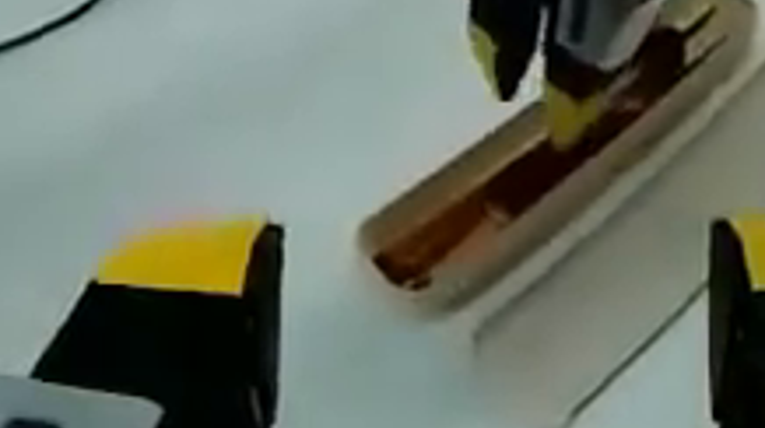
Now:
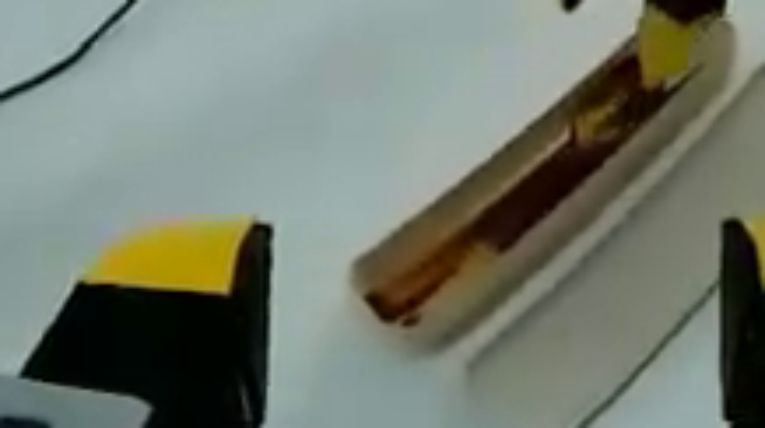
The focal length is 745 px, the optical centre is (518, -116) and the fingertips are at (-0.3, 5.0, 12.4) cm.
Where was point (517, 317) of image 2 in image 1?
[526, 286]
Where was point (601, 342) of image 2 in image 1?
[610, 313]
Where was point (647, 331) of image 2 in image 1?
[655, 306]
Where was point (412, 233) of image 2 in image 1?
[415, 201]
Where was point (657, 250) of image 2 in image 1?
[669, 225]
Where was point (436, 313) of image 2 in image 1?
[446, 277]
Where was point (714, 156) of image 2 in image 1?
[731, 131]
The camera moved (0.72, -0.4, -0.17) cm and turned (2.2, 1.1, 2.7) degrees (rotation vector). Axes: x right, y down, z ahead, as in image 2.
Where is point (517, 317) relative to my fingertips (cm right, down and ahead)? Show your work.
Match in image 1: (526, 286)
Lens distortion: too large to triangulate
Depth by eye: about 28.6 cm
Right of the camera: about 0.0 cm
Down from the camera: about 18.9 cm
Offset = (right, down, depth) - fingertips = (0.0, 18.9, 28.6) - (-0.3, 5.0, 12.4) = (0.3, 13.9, 16.2) cm
Between the fingers? no
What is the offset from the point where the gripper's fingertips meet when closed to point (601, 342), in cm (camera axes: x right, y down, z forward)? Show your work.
Match in image 1: (610, 313)
Lens distortion: too large to triangulate
Depth by eye: about 26.7 cm
Right of the camera: about 3.5 cm
Down from the camera: about 19.1 cm
Offset = (right, down, depth) - fingertips = (3.5, 19.1, 26.7) - (-0.3, 5.0, 12.4) = (3.8, 14.1, 14.3) cm
Between the fingers? no
